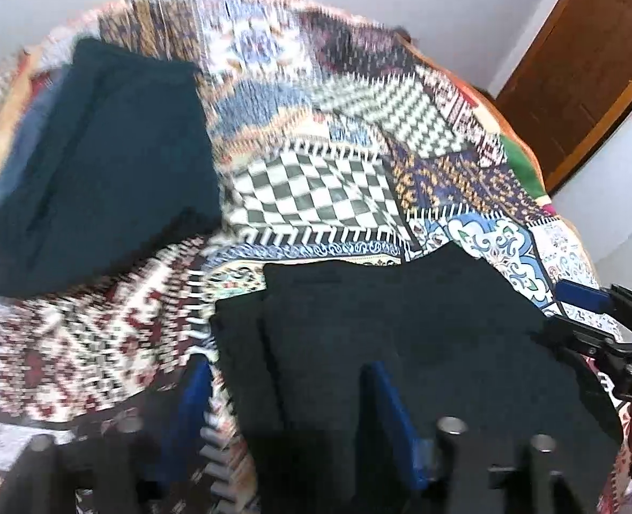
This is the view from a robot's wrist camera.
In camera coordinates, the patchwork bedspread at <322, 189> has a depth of 10.8 in.
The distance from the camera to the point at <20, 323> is 7.5 in.
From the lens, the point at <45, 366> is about 7.6 in away.
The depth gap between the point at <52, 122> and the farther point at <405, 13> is 42.7 in.
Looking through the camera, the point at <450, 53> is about 65.0 in away.
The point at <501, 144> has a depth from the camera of 18.2 in.
